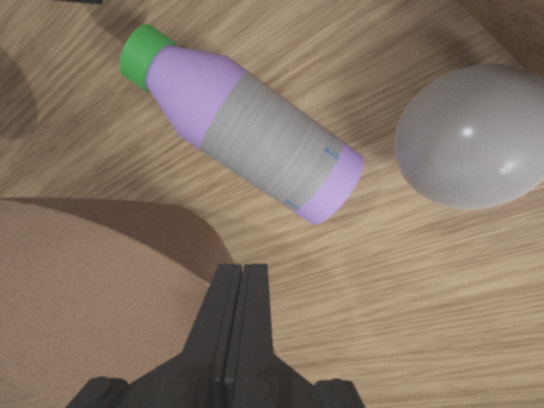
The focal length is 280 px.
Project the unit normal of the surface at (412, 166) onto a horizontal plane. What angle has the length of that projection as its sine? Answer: Roughly 61 degrees
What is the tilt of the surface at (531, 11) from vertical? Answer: Roughly 0 degrees
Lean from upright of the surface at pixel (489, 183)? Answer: Roughly 80 degrees
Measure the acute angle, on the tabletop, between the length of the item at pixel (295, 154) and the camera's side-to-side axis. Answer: Roughly 33 degrees
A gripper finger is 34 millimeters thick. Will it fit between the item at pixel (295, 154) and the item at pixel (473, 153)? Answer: No
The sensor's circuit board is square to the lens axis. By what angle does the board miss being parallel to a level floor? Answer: Roughly 34 degrees
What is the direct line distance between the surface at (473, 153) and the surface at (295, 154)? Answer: Roughly 73 millimeters
